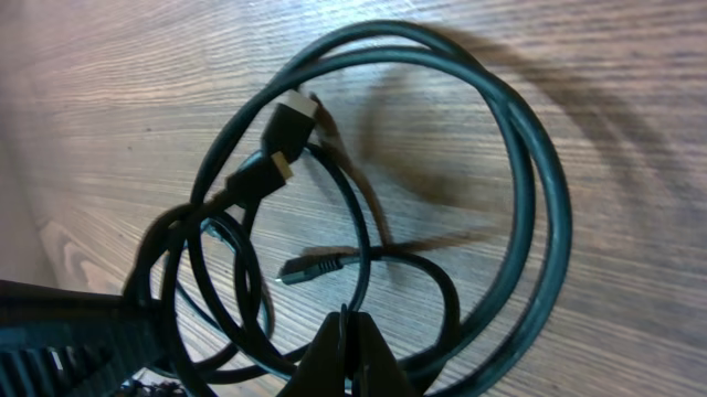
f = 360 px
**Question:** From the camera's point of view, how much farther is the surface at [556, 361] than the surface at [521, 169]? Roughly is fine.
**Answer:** The surface at [556, 361] sits 0.04 meters further back.

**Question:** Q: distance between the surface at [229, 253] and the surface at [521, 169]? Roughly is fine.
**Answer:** About 0.22 meters.

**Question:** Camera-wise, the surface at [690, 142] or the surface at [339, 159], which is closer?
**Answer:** The surface at [690, 142] sits closer.

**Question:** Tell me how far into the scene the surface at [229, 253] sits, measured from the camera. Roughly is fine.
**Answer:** Its depth is about 0.27 meters.

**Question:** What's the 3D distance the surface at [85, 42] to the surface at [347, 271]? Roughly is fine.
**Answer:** It comes to 0.31 meters.

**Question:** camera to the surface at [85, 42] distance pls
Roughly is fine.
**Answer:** I'd estimate 0.31 meters.

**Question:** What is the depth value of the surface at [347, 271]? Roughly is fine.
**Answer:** 0.20 meters, roughly.

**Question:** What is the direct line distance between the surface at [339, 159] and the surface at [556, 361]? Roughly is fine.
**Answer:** Looks like 0.13 meters.

